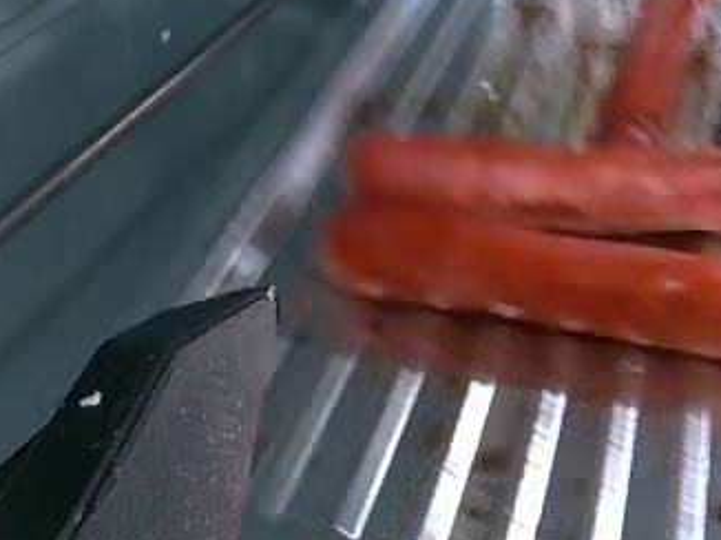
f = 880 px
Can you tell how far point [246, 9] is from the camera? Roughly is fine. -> Roughly 32 cm.
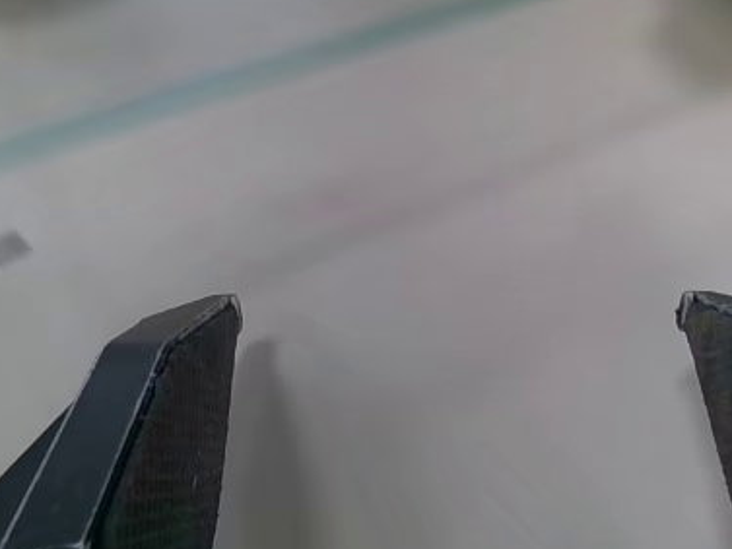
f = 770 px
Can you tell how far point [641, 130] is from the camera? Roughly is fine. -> Roughly 14 cm.
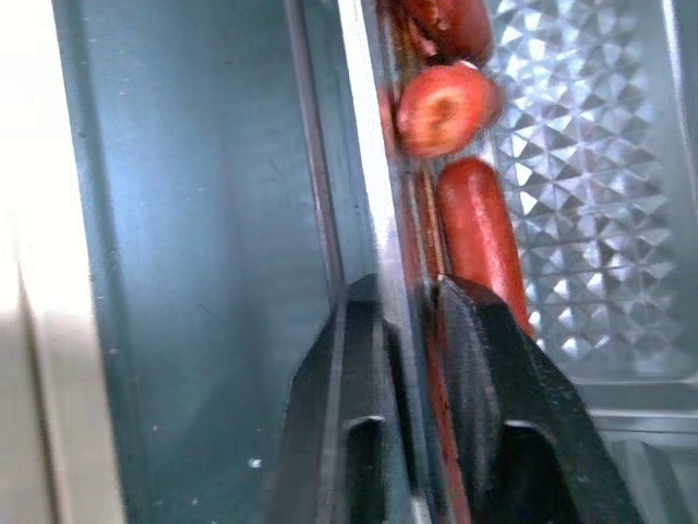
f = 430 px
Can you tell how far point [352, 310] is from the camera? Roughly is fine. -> Roughly 8 cm.
